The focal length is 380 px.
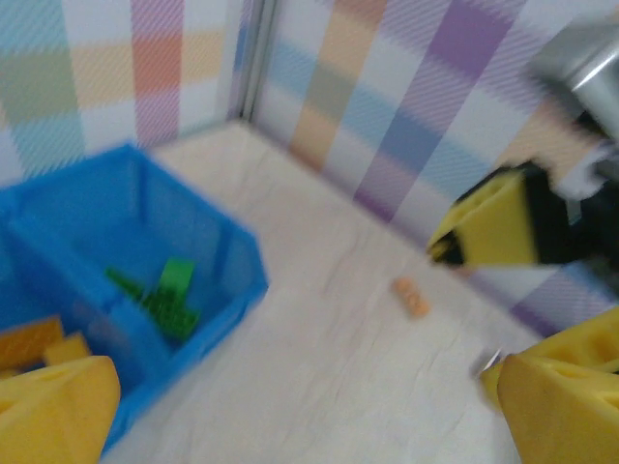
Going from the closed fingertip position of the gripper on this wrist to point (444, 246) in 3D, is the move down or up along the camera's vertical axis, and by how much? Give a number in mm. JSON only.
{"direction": "up", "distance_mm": 27}

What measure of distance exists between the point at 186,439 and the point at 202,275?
192 mm

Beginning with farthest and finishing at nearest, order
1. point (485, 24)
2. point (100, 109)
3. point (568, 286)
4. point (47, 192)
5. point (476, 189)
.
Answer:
point (568, 286) → point (100, 109) → point (485, 24) → point (47, 192) → point (476, 189)

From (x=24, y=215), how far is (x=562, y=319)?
75.6 cm

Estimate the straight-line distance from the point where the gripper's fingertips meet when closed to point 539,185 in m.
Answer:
0.173

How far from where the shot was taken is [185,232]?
467 millimetres

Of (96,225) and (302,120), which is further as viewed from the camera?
(302,120)

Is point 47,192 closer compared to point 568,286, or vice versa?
point 47,192

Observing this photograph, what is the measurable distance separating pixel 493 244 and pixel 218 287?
350mm

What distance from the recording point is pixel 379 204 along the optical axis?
2.424ft

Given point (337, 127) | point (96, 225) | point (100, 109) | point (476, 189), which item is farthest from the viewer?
point (337, 127)

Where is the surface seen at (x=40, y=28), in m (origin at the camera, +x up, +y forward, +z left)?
(0.233, 0.428, 0.300)

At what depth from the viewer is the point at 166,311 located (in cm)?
41.9

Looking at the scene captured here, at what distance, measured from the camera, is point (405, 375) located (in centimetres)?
47.5

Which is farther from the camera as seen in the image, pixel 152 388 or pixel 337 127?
pixel 337 127

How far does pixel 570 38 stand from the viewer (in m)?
0.141

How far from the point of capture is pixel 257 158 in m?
0.701

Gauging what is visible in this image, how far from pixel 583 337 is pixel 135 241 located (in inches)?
19.19

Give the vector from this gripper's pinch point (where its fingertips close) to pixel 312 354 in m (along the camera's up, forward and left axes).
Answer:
(-0.111, 0.366, -0.010)

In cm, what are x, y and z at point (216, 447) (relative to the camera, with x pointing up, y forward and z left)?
(-20.5, 36.2, 8.4)

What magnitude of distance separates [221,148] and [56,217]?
32.8cm

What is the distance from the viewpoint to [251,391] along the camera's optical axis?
408 mm

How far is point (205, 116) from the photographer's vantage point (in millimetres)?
742

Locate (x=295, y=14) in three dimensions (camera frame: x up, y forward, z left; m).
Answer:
(0.385, 0.664, 0.015)

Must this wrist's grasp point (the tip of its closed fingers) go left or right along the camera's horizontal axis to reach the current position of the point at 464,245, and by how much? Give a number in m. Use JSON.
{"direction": "right", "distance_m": 0.091}

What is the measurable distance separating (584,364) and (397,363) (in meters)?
0.389

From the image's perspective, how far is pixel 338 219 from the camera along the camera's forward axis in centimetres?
64.4
